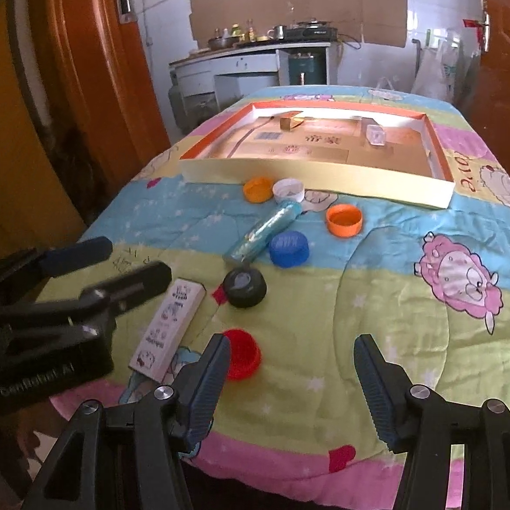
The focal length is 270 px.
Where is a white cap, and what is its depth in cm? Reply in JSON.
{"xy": [289, 189], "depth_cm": 25.2}
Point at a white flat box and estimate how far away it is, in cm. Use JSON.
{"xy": [169, 329], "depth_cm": 16.4}
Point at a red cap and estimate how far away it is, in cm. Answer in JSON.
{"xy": [242, 353], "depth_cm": 15.3}
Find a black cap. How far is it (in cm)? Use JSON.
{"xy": [245, 287], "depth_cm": 17.9}
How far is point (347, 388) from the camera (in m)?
0.140
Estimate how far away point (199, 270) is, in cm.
20.8
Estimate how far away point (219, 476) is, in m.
0.111
